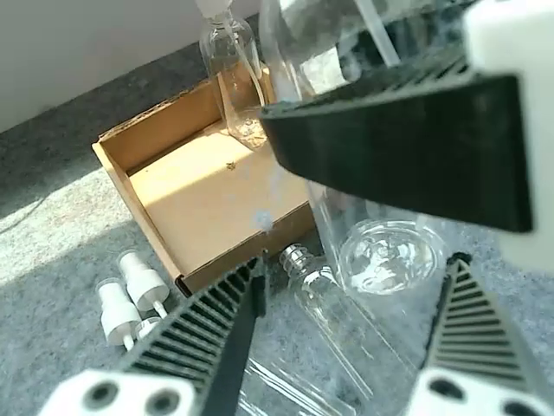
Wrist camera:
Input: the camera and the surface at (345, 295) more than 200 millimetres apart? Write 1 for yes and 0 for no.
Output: 1
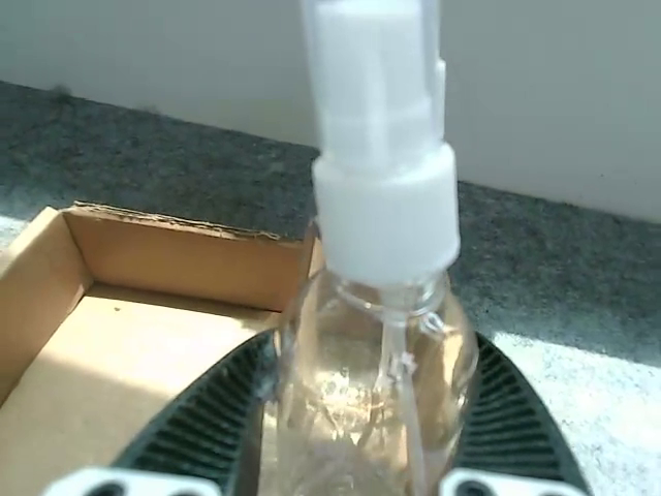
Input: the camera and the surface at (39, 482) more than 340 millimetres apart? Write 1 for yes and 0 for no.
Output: 0
